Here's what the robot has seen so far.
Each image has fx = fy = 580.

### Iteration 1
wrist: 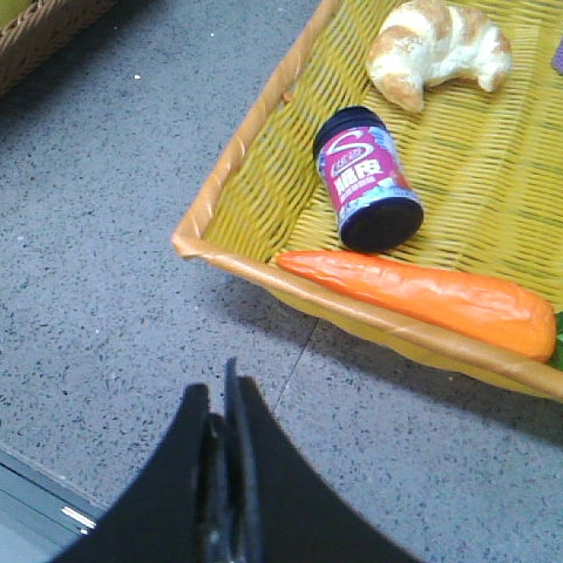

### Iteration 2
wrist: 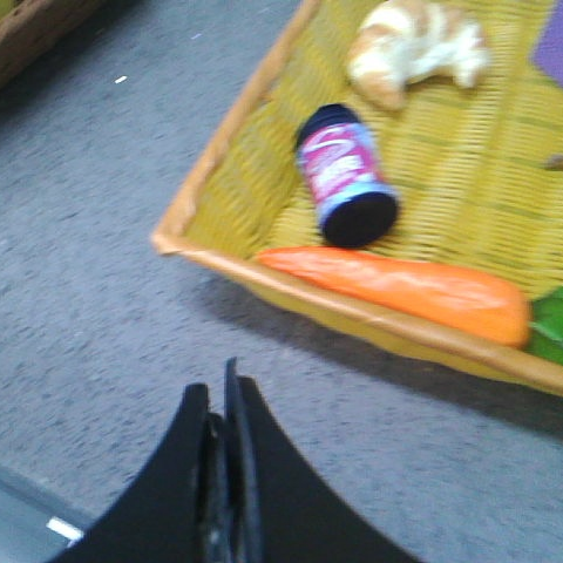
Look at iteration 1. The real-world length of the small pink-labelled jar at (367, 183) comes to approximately 9 cm.
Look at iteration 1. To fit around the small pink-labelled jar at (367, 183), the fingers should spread 4 cm.
